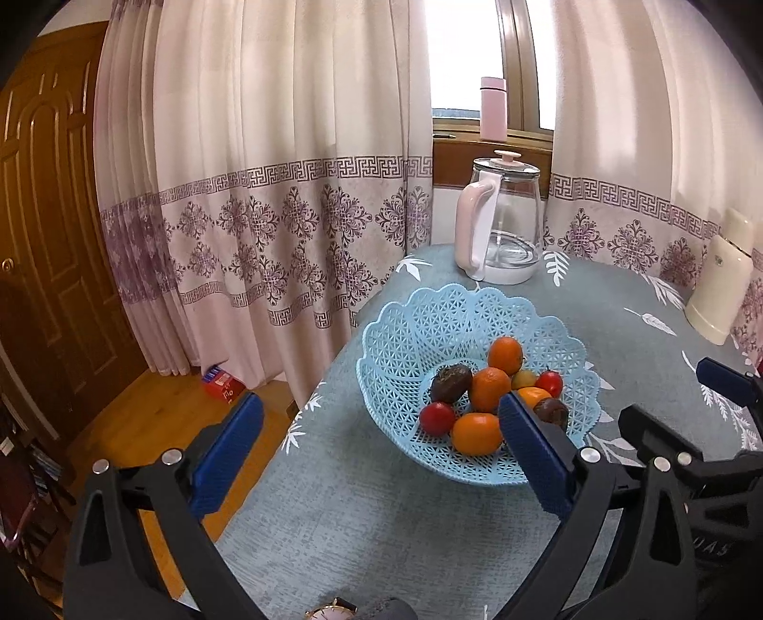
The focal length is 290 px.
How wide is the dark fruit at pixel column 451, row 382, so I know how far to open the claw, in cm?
I'd estimate 3.3cm.
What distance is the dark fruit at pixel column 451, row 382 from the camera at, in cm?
23.3cm or so.
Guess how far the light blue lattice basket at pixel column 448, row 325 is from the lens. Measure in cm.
It's about 31.1cm away.
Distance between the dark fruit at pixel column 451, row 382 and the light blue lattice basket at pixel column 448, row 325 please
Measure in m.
Just about 0.090m.
